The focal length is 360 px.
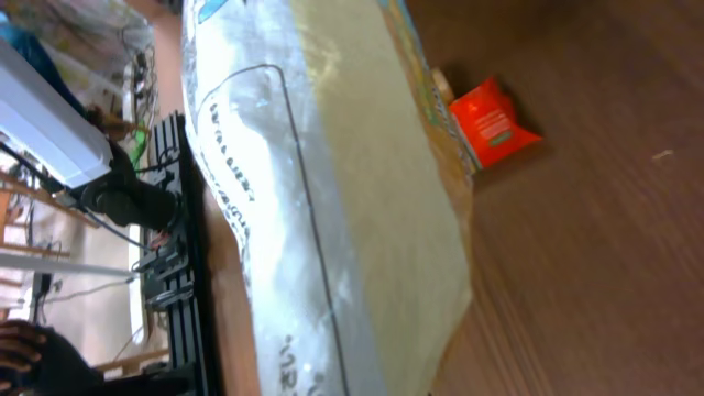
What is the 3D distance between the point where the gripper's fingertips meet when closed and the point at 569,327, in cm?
29.9

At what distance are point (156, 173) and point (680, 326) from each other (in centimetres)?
65.9

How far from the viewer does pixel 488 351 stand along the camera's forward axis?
32.9 centimetres

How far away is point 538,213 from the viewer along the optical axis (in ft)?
1.142

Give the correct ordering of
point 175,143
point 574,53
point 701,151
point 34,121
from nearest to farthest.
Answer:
1. point 701,151
2. point 34,121
3. point 574,53
4. point 175,143

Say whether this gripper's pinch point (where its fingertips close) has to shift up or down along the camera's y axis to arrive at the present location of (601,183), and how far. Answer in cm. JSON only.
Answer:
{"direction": "up", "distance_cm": 4.8}

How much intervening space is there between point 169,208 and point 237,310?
179 mm

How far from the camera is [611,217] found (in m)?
0.322

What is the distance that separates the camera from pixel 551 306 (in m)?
0.319

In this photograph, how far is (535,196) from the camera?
35.5 centimetres

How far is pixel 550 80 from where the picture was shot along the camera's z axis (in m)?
0.384

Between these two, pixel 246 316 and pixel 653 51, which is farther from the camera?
pixel 246 316

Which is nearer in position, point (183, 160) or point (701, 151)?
point (701, 151)

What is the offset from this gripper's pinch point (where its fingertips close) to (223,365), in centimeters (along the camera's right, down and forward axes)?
(-15.7, 17.7, 35.0)

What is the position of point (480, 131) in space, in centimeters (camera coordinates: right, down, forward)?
(13.1, -6.5, 35.6)

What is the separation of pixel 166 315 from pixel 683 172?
0.610 m

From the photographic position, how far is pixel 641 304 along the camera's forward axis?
29.4cm

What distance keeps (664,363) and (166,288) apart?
0.544 m

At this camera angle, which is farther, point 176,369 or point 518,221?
point 176,369

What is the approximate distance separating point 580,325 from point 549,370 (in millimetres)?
47

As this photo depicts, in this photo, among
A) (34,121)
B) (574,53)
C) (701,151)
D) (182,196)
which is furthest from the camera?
(182,196)

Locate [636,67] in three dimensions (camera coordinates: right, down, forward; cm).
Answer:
(28.6, -12.8, 35.2)

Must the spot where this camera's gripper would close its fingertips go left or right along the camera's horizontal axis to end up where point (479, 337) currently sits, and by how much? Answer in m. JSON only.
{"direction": "right", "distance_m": 0.124}

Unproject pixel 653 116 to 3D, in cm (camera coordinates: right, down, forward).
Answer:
(28.7, -7.6, 33.2)

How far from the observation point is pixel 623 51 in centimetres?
36.2

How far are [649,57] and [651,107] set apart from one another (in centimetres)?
5.5

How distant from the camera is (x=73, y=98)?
0.367 m
